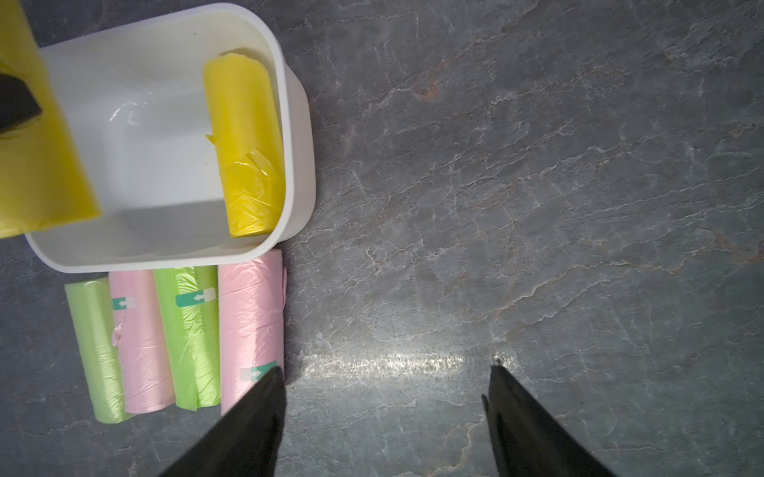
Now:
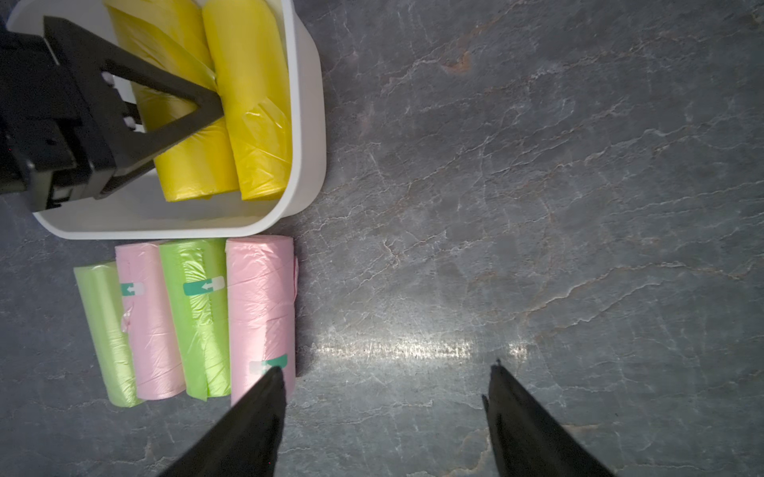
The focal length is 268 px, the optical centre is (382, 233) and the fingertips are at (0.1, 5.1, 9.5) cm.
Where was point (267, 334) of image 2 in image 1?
[257, 341]
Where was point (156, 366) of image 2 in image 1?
[146, 379]
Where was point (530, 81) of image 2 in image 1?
[490, 106]
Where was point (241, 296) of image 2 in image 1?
[232, 305]
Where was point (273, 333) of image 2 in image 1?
[262, 340]
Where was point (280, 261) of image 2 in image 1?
[269, 271]
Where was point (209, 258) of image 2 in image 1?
[201, 270]
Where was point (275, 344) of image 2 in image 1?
[265, 350]
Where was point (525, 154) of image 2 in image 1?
[489, 169]
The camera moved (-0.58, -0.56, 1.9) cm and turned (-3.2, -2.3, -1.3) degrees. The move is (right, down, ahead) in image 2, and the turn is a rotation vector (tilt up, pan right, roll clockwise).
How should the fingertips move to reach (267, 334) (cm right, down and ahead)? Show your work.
Match in image 1: (257, 341)
Lens distortion: small, but non-square pixels can throw off triangulation
Estimated depth ≈ 20.7 cm
Right of the camera ≈ -8.9 cm
Down from the camera ≈ 7.3 cm
Offset = (right, down, depth) - fingertips = (-8.9, 7.3, 20.7) - (0.1, 5.1, 9.5) = (-9.0, 2.2, 11.2) cm
Between the fingers? no
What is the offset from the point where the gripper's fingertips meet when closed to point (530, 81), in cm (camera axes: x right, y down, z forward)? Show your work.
Match in image 1: (490, 106)
Lens distortion: small
Corrected for the turn = (490, 106) rotated by (3.2, 2.3, 1.3) degrees = (509, 87)
Shift in x = 509 - 530 = -21 px
Pixels from centre = 509 - 382 = 127 px
Depth = (focal length * move right - pixels from centre * move ahead) / shift = (268 * (-0.58) - 127 * 1.9) / (-21) = (-155.44 - 241.3) / (-21) = -396.74 / (-21) = 18.9 cm
Right of the camera ≈ 10.4 cm
Down from the camera ≈ -10.0 cm
Offset = (right, down, depth) - fingertips = (10.4, -10.0, 18.9) - (0.1, 5.1, 9.5) = (10.3, -15.1, 9.4) cm
Between the fingers? no
